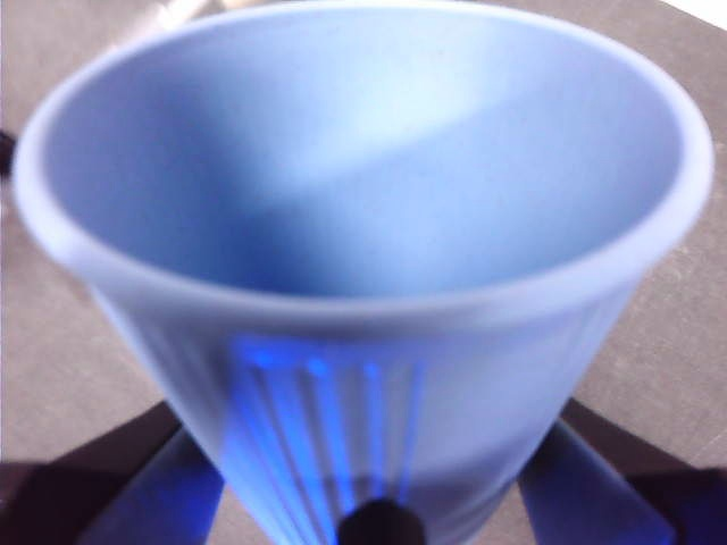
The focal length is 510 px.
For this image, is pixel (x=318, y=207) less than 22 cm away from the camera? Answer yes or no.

Yes

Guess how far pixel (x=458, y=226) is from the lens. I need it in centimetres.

11.3 cm

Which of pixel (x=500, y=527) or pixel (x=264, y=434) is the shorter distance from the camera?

Pixel (x=264, y=434)

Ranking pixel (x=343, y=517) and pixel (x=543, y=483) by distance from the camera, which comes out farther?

Pixel (x=543, y=483)

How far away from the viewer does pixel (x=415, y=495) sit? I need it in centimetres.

7.3 cm

